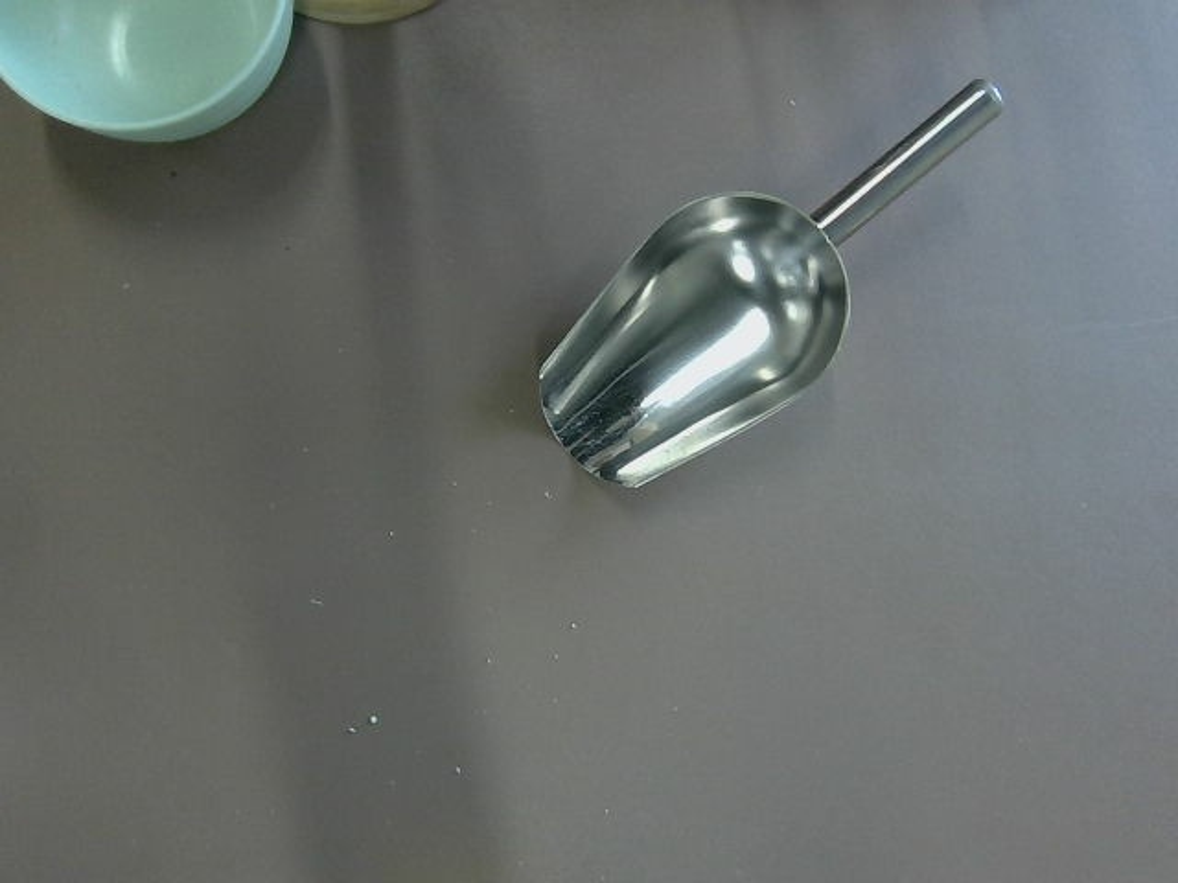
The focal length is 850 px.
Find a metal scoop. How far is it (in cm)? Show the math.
Position in the image: (718, 322)
Opposite edges: (709, 198), (842, 330)
Size in pixels = √((842 - 709)² + (330 - 198)²) = 187 px
True size ≈ 8.3 cm
Distance = focal length · true size / size in pixels = 850 · 8.3 / 187 = 37.7 cm
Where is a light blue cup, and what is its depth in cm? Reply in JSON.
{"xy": [124, 68], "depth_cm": 39.8}
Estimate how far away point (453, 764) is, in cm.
39.6
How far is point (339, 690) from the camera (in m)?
0.397
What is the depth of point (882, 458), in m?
0.410
